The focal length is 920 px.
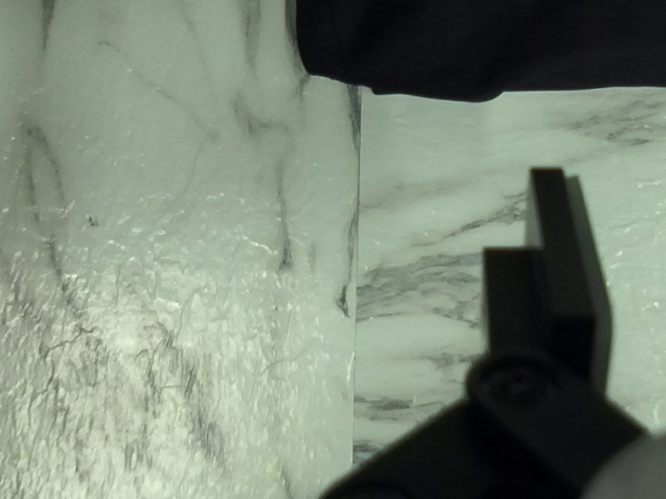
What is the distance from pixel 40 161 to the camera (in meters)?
0.398

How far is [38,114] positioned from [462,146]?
175mm

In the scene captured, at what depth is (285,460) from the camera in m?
0.390

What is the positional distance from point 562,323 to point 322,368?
284 mm

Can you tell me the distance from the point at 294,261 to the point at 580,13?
152 millimetres

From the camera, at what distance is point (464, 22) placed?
35.4 centimetres

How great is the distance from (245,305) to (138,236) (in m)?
0.053

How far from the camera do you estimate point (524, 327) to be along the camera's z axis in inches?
4.57

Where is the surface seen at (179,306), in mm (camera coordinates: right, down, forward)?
(-62, 23, 393)

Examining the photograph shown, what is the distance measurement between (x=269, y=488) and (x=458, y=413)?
300 mm

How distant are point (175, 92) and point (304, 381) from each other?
0.426 ft

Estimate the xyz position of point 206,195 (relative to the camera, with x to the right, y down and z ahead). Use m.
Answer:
(-0.051, -0.023, 0.388)

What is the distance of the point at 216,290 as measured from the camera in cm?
39.0

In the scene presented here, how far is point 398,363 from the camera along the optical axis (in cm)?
38.0

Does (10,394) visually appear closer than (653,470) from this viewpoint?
No

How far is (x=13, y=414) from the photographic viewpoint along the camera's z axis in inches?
16.02

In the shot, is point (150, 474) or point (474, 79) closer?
point (474, 79)

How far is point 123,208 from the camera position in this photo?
394mm

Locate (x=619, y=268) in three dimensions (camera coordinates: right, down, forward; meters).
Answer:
(0.116, 0.008, 0.363)

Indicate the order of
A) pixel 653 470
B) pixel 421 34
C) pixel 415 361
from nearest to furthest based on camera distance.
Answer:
1. pixel 653 470
2. pixel 421 34
3. pixel 415 361

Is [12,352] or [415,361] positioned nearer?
[415,361]

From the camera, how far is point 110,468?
401 millimetres

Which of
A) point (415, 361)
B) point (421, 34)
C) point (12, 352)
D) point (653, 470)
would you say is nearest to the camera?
point (653, 470)
